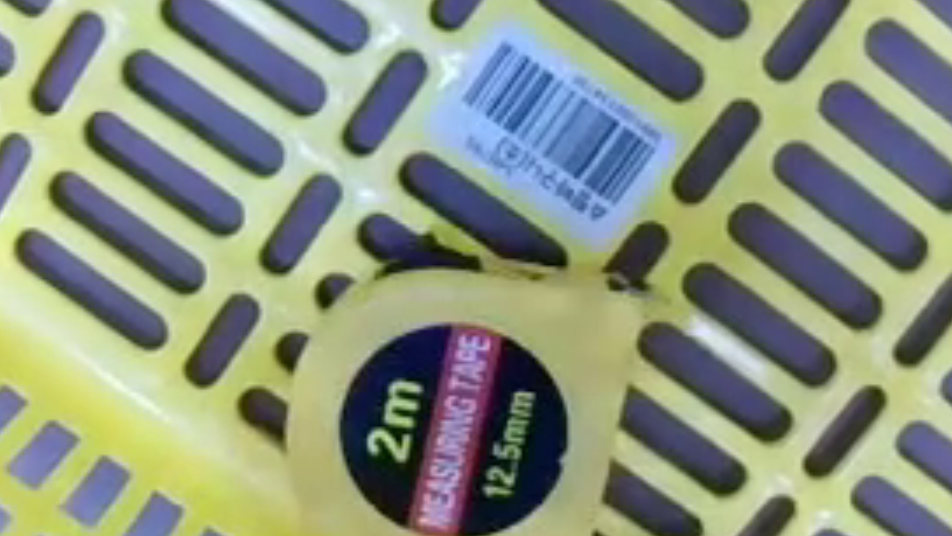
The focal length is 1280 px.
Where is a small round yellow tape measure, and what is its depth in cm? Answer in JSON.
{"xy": [463, 425], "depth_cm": 21.6}
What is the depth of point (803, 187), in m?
0.23
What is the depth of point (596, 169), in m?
0.23
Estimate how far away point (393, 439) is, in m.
0.22
